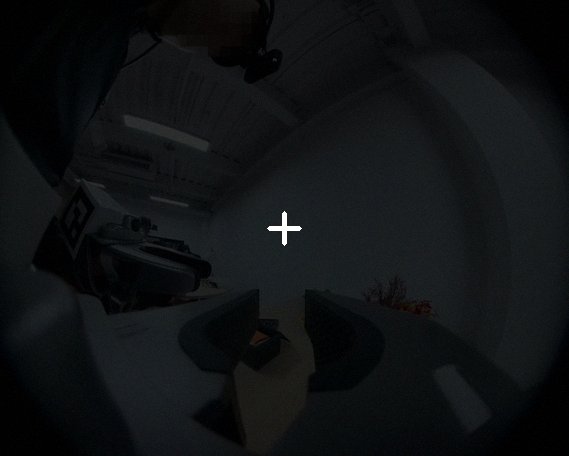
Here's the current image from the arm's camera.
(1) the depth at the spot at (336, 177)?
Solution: around 115 centimeters
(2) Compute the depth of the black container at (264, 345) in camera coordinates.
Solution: around 34 centimeters
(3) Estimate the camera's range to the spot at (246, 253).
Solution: around 213 centimeters
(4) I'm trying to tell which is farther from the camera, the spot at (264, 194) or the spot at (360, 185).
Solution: the spot at (264, 194)
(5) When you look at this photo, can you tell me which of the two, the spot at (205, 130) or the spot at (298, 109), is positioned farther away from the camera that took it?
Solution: the spot at (205, 130)
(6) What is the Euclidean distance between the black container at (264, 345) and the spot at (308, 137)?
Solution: around 190 centimeters
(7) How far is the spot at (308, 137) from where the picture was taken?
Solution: around 148 centimeters
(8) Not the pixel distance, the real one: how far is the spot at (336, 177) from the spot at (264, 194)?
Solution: around 116 centimeters
